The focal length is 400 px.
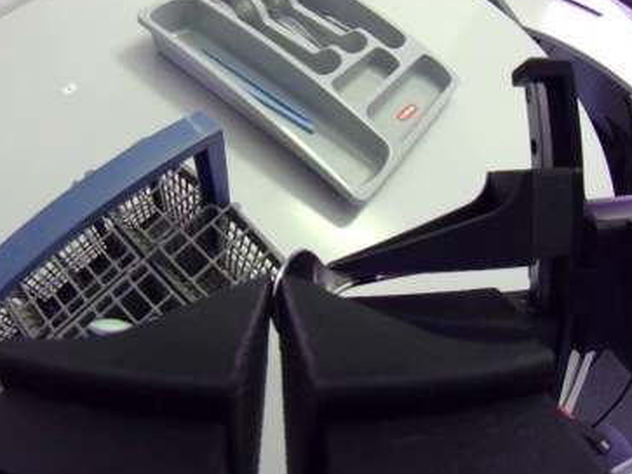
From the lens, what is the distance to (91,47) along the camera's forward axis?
0.426m

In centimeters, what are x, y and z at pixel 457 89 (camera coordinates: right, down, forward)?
(22.2, -21.7, 54.9)

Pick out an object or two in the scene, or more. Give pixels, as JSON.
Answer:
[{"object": "drawer organizer", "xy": [347, 175]}]

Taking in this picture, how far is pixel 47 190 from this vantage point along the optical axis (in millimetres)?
341

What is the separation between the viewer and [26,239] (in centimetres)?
12.2

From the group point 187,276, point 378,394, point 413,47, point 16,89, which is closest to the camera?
point 378,394

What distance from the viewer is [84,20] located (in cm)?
44.4

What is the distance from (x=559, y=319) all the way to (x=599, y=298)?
17 millimetres

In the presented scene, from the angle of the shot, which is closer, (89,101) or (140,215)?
(140,215)

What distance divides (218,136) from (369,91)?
13.93 inches

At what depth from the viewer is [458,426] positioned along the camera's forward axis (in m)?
0.042

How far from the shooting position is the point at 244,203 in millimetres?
392

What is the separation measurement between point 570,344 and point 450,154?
400mm

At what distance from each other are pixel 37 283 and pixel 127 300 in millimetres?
61

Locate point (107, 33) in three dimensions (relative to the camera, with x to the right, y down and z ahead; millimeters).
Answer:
(-291, -278, 442)

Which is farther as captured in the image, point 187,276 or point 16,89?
point 16,89

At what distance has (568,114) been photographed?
118mm

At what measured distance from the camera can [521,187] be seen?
115 millimetres
